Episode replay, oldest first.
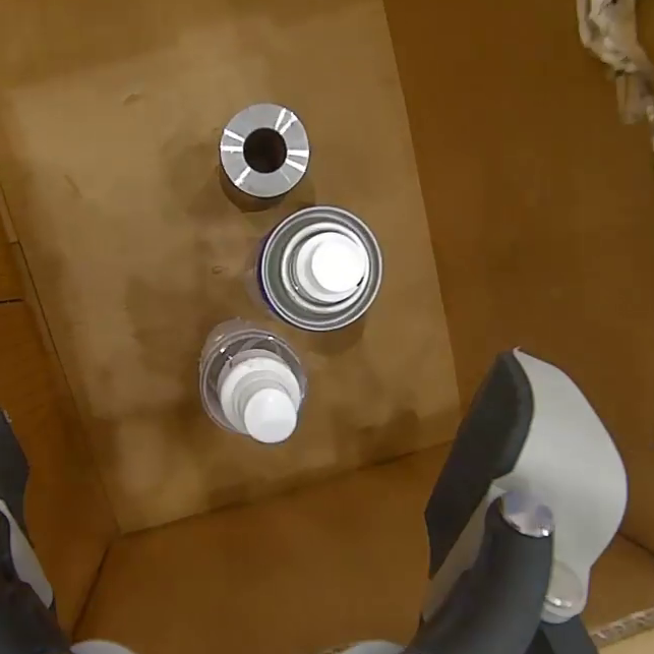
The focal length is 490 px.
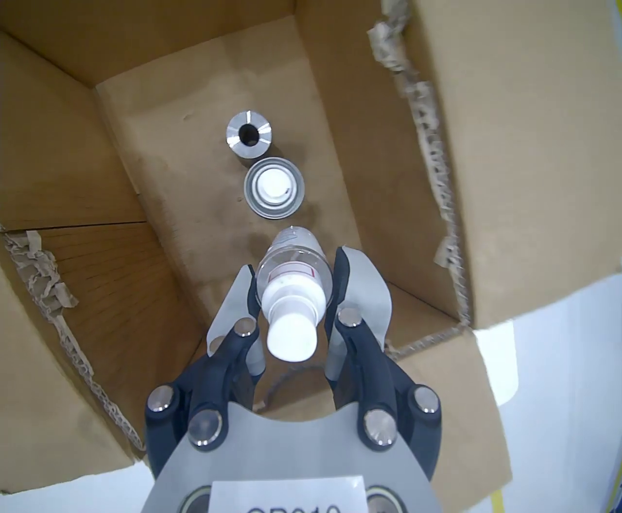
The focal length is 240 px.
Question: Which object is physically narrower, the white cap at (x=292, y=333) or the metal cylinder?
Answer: white cap

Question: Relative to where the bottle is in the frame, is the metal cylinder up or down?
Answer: up

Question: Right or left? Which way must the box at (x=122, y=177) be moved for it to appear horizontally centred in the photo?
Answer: right

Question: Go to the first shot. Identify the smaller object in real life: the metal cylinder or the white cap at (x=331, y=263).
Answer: white cap

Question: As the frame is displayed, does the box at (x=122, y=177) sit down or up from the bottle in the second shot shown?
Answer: up

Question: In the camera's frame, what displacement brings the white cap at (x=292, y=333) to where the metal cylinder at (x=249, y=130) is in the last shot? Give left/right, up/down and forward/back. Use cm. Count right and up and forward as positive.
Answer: [-4.9, +13.6, +13.6]

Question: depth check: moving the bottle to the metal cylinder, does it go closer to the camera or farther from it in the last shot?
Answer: farther

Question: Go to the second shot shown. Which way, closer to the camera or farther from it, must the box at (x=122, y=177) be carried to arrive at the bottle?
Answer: closer

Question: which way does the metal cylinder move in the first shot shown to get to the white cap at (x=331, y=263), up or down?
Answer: down

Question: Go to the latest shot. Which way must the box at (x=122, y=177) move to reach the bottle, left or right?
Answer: right

